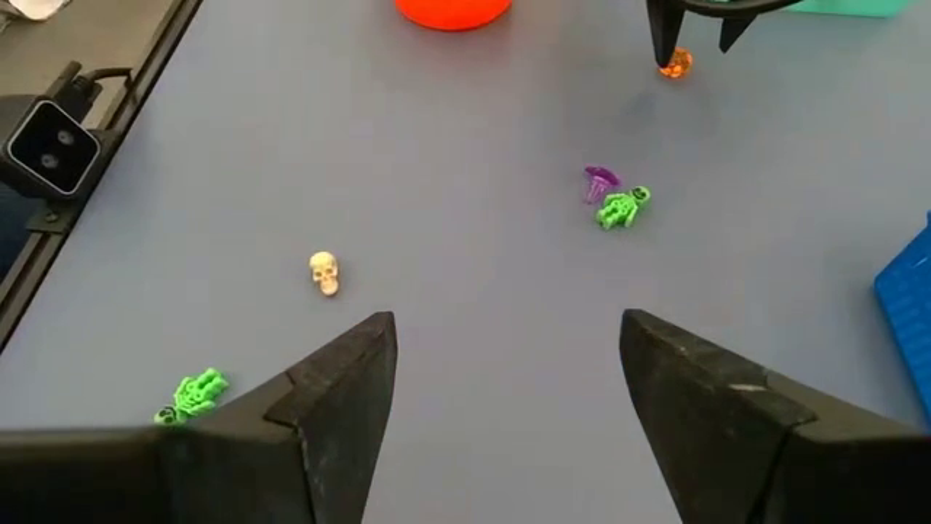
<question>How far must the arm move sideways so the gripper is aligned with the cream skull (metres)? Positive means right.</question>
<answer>-0.087</answer>
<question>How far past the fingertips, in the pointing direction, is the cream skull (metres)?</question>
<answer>0.145</answer>
